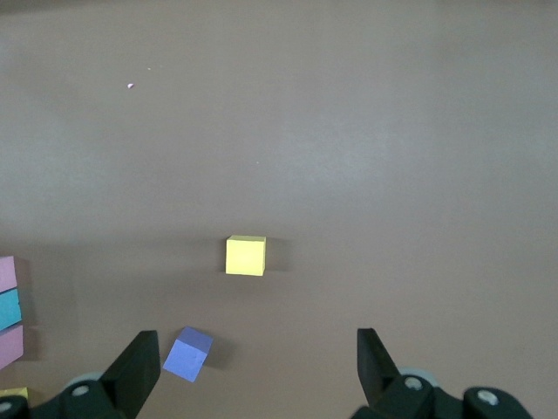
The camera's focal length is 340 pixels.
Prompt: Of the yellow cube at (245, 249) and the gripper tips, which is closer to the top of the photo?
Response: the yellow cube at (245, 249)

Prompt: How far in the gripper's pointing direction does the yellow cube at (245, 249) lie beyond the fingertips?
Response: 40.5 centimetres

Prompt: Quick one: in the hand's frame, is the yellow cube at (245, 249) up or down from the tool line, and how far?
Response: 5.2 centimetres down

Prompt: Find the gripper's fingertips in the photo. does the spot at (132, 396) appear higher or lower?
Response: lower

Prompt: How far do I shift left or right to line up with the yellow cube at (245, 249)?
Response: 4.6 centimetres to the left

